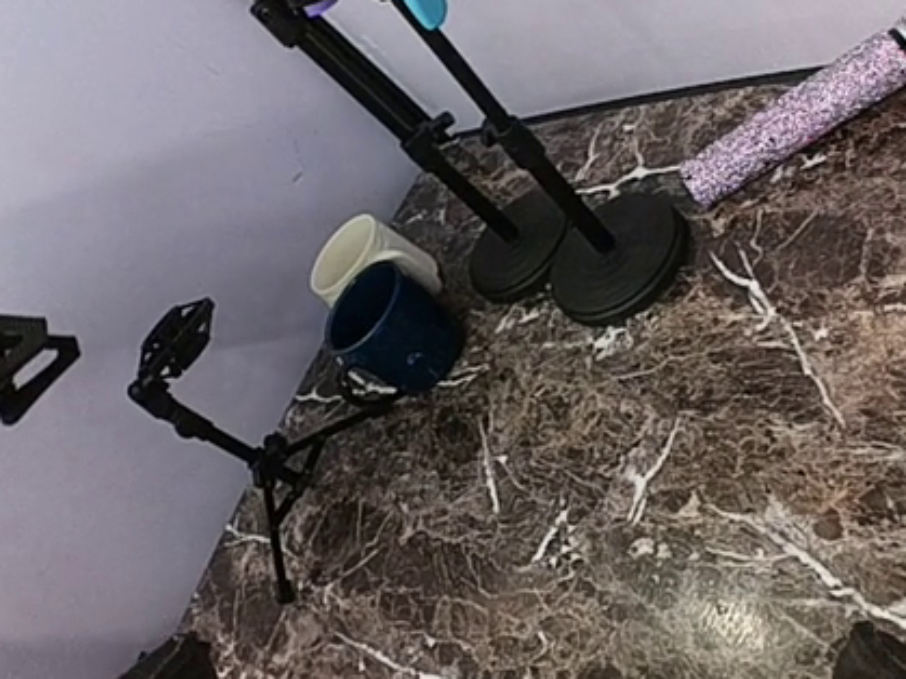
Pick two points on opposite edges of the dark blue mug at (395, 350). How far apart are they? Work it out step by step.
Physical size ~ 11.4 cm
Edges: (339, 294), (431, 385)
Apparent size = sqrt((431 - 339)**2 + (385 - 294)**2) = 129 px
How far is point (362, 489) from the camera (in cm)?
60.9
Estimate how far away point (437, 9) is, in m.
0.387
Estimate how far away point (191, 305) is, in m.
0.627
